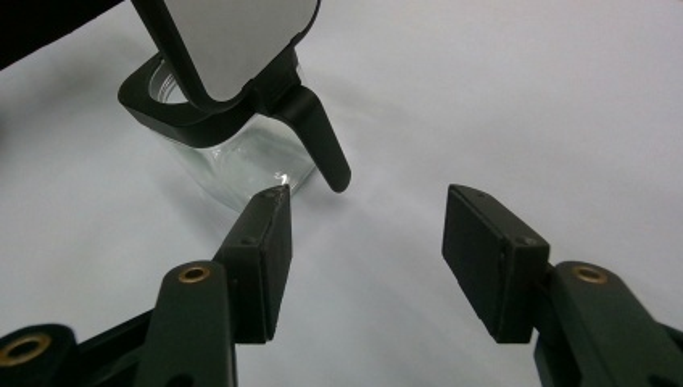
- What is the distance between the camera and the spot at x=107, y=100 (inches)? No need to be exact. Return JSON.
- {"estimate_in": 13}
- Any idea how far the spot at x=206, y=249 is from the spot at x=635, y=270 (inches)? No need to be exact. Return JSON.
- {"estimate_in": 8}
- What is the distance between the camera and the spot at x=405, y=47 (inches)? No need to be exact. Return JSON.
- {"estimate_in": 11}
